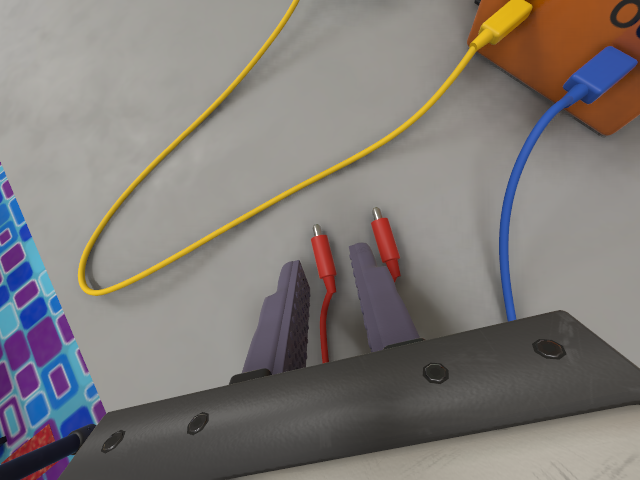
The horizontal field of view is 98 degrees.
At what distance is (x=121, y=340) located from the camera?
19.3 centimetres

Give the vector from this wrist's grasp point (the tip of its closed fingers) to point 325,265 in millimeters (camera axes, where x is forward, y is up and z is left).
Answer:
(16, 0, 1)

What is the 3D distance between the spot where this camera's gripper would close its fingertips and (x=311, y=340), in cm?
5.0

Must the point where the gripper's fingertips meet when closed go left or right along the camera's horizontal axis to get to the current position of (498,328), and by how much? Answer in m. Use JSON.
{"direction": "right", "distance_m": 0.033}

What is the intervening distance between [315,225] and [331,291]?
0.142 ft

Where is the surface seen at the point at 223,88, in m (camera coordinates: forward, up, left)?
(0.232, 0.126, 0.081)

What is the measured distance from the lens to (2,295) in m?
1.293

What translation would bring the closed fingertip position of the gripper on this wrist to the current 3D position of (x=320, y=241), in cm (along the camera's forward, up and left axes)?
(2.0, 1.4, 0.4)

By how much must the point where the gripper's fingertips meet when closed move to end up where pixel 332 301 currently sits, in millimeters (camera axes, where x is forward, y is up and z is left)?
(21, -23, -3)

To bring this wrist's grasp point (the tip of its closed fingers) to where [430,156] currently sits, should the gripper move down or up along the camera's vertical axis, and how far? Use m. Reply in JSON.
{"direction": "up", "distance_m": 0.071}

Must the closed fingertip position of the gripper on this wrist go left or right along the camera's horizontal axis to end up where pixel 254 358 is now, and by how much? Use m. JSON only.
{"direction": "left", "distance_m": 0.026}

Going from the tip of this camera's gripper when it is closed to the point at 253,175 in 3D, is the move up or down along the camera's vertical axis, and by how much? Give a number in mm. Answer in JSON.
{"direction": "up", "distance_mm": 63}

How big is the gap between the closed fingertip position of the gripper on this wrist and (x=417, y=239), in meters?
0.061

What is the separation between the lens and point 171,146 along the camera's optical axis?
222 millimetres

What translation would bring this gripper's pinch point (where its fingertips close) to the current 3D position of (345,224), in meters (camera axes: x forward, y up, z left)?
(0.031, 0.026, -0.012)

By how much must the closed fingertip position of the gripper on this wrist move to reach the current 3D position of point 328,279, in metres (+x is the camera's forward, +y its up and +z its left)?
(0.016, -0.009, 0.000)

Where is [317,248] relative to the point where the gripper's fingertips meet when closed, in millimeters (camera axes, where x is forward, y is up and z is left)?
(20, 10, 6)

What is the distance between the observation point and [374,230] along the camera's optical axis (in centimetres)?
17.0
